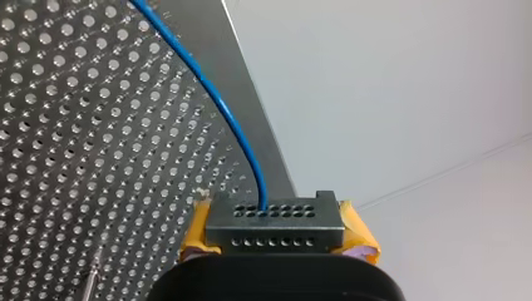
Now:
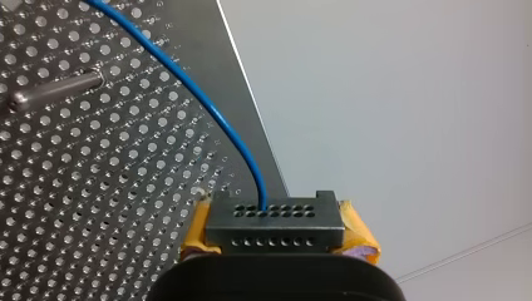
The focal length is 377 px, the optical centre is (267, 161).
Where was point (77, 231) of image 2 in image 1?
[13, 125]
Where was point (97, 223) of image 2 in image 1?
[35, 116]
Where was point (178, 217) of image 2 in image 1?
[130, 109]
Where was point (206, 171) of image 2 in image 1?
[157, 52]
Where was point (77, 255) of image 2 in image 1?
[17, 153]
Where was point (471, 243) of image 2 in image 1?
[447, 164]
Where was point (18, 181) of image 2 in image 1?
out of view
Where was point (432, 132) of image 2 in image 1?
[413, 48]
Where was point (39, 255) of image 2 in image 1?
out of view
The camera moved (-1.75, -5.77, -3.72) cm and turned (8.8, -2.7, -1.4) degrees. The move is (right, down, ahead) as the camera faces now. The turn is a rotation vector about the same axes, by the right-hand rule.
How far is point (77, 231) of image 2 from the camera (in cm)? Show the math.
In image 1: (13, 125)
Lens distortion: small
Without the rotation = (13, 125) rotated by (-8.8, 2.7, 1.4) degrees = (39, 177)
Parallax in y = 177 - 231 = -54 px
Pixels from centre = 177 - 161 = 16 px
Depth = (focal length × move down - pixels from centre × move ahead) / parallax = (377 × (-5.77) - 16 × (-3.72)) / (-54) = (-2175.29 - (-59.52)) / (-54) = -2115.77 / (-54) = 39.2 cm
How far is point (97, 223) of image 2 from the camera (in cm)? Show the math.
In image 1: (35, 116)
Lens distortion: small
Without the rotation = (35, 116) rotated by (-8.8, 2.7, 1.4) degrees = (61, 169)
Parallax in y = 169 - 223 = -54 px
Pixels from centre = 169 - 161 = 8 px
Depth = (focal length × move down - pixels from centre × move ahead) / parallax = (377 × (-5.77) - 8 × (-3.72)) / (-54) = (-2175.29 - (-29.76)) / (-54) = -2145.53 / (-54) = 39.7 cm
